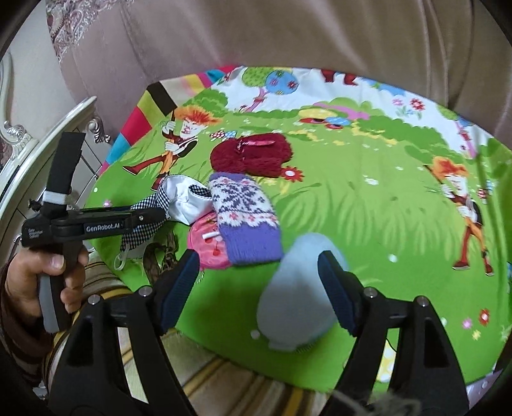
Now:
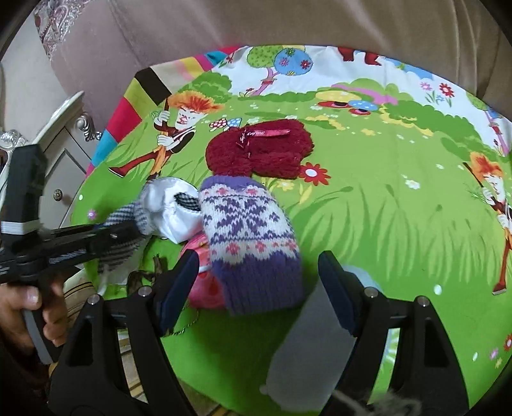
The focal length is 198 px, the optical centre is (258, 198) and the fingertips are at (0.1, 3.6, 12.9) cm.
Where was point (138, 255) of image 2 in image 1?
[155, 232]
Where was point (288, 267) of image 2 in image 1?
[271, 233]
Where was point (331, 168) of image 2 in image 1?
[305, 169]
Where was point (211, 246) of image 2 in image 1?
[218, 215]
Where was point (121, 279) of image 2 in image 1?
[139, 255]
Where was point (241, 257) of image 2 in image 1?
[239, 222]
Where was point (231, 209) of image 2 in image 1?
[232, 192]
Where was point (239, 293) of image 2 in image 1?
[237, 246]
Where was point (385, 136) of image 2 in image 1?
[353, 146]
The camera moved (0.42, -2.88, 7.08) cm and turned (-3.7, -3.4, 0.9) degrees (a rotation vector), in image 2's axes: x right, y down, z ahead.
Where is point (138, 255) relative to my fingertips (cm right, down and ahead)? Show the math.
Same point in image 1: (155, 232)
Lens distortion: too large to triangulate
Estimated depth ≈ 17.5 cm
Right of the camera ≈ -12.8 cm
Down from the camera ≈ 6.0 cm
Offset = (right, down, depth) - fingertips = (-12.8, 6.0, 17.5) - (0.1, 3.6, 12.9) = (-12.9, 2.4, 4.6) cm
Between the fingers? no
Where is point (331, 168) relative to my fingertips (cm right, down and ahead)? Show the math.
Same point in image 1: (305, 169)
Lens distortion: too large to triangulate
Estimated depth ≈ 22.0 cm
Right of the camera ≈ 8.6 cm
Down from the camera ≈ -3.6 cm
Offset = (right, down, depth) - fingertips = (8.6, -3.6, 22.0) - (0.1, 3.6, 12.9) = (8.5, -7.2, 9.1) cm
Between the fingers? no
